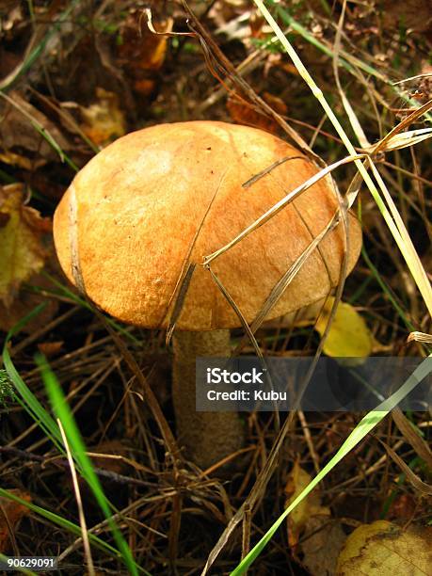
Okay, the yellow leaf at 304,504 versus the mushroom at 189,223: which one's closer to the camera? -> the mushroom
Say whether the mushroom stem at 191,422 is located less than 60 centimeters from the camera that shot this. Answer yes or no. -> yes
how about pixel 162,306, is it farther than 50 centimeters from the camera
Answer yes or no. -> no
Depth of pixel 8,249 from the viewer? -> around 30.6 centimeters
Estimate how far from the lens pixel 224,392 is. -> around 29.6 centimeters
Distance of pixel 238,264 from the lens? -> around 23.5 centimeters
